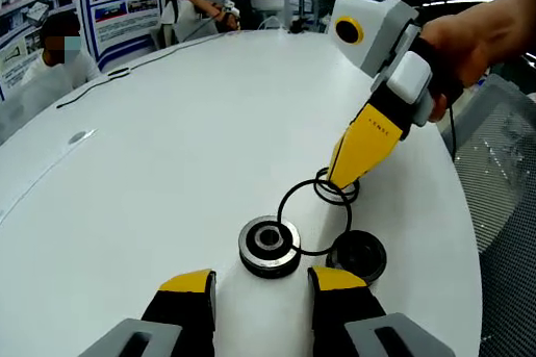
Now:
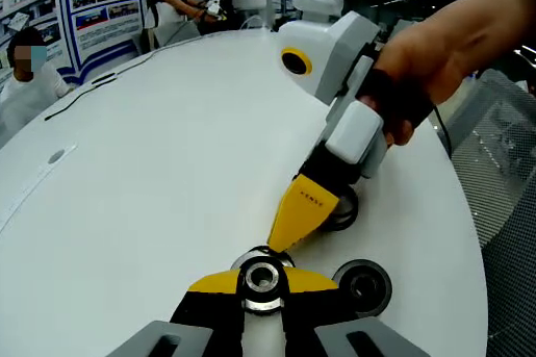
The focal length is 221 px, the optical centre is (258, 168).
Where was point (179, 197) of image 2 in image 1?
[197, 173]
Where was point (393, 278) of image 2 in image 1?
[389, 254]
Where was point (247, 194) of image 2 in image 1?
[259, 173]
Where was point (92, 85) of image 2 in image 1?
[108, 77]
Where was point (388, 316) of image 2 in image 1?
[384, 289]
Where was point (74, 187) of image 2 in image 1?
[95, 164]
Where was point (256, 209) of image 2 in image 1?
[267, 186]
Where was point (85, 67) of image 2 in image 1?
[103, 58]
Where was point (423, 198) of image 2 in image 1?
[421, 188]
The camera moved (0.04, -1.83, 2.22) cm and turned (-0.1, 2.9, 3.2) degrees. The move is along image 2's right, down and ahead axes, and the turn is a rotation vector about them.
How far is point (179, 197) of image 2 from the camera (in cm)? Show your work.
Match in image 1: (197, 173)
Lens distortion: small
Corrected for the turn = (197, 173) rotated by (0.1, -2.9, -3.2) degrees = (185, 176)
Parallax in y = 176 − 197 = -21 px
Pixels from centre = 176 − 168 = 8 px
Depth = (focal length × move down − pixels from centre × move ahead) / parallax = (221 × (-1.83) − 8 × 2.22) / (-21) = (-404.43 − 17.76) / (-21) = -422.19 / (-21) = 20.1 cm
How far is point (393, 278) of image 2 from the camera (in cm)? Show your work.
Match in image 1: (389, 254)
Lens distortion: too large to triangulate
Depth by eye ≈ 12.4 cm
